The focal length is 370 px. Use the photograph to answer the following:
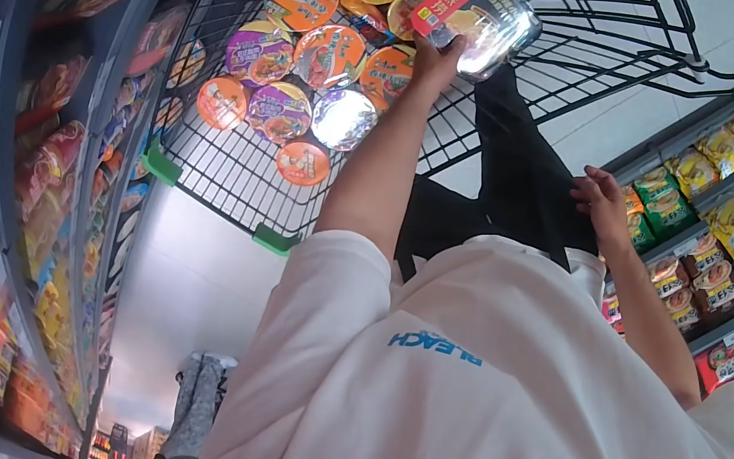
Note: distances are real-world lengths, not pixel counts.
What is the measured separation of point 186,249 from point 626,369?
6.771ft

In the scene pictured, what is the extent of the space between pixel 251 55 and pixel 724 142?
4.888ft

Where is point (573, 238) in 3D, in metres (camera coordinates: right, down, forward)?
(0.322, 0.008, 0.508)

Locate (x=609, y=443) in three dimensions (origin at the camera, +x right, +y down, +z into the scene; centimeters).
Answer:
(16.1, 14.4, 17.6)

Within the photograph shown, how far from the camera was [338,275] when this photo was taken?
30.0cm

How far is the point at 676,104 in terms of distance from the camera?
101.8cm

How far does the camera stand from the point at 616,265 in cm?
43.4

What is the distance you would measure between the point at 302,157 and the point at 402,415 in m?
0.613

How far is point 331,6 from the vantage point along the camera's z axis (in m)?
0.565

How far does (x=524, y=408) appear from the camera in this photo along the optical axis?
0.627 feet

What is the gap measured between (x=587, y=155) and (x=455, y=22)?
1000 mm

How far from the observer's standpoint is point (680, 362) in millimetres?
305

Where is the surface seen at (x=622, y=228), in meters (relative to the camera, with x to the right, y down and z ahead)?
(0.366, -0.012, 0.437)

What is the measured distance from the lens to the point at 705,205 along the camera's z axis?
2.822ft

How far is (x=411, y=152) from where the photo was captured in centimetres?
44.5

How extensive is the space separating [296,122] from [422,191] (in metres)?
0.315

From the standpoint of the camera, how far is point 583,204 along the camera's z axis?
0.531 metres
